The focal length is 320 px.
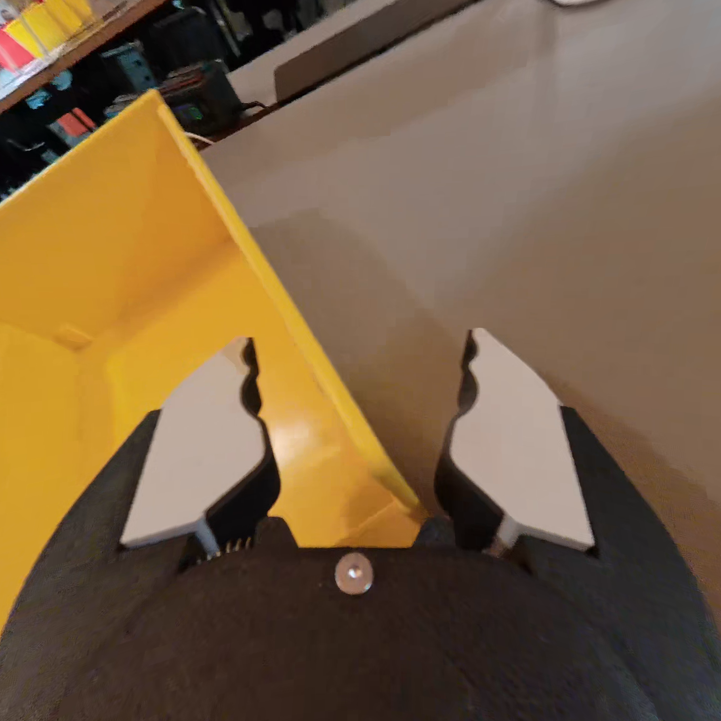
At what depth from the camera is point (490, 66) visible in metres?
0.267

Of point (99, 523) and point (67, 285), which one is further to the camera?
point (67, 285)

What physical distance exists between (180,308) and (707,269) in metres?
0.322

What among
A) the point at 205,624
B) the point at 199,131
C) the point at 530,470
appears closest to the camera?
the point at 205,624

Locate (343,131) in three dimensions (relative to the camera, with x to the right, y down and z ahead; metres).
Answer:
(-0.016, -0.217, 0.299)

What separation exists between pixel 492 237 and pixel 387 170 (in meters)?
0.114

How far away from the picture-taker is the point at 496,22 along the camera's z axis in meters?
0.290

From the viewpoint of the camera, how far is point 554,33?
256 mm

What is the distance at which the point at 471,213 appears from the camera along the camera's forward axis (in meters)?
0.208

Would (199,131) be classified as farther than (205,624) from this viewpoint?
Yes

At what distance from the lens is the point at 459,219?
209 mm

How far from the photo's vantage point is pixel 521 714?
3.8cm

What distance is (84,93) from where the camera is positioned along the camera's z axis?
131.0 cm

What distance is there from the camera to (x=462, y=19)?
0.312 metres

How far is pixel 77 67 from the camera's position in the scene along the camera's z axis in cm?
125.1

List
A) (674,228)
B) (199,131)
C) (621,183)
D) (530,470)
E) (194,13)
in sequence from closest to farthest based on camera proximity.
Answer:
(530,470), (674,228), (621,183), (194,13), (199,131)

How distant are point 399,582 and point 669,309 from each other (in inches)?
6.99

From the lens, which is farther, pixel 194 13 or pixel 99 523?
pixel 194 13

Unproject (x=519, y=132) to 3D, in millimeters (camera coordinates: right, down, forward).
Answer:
(112, -162, 224)

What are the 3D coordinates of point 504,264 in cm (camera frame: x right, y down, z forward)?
(8.4, -5.6, 18.5)

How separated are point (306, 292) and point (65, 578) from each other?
0.195 metres

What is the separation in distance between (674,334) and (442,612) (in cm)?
16.7

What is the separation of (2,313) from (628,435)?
1.281 ft
